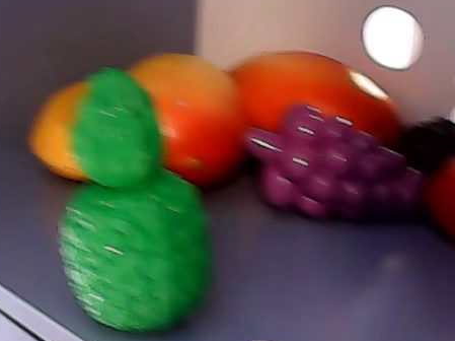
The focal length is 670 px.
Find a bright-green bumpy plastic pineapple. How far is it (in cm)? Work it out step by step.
Location: (135, 247)
Edges: (135, 82), (135, 330)
Apparent span = 330 - 82 = 248 px
True span ≈ 7.0 cm
Distance from the camera = focal length × true span / apparent span = 670 × 7.0 / 248 = 18.9 cm
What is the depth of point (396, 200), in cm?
29.0
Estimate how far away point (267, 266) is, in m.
0.250
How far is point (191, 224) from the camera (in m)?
0.188
